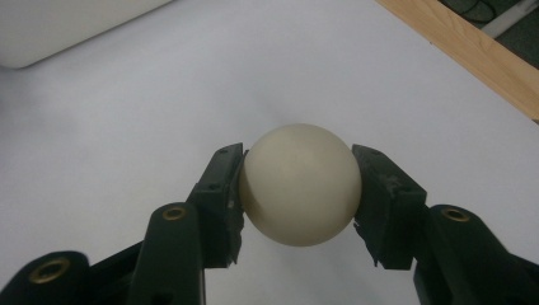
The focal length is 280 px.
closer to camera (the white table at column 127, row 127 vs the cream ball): cream ball
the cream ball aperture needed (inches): 1.4
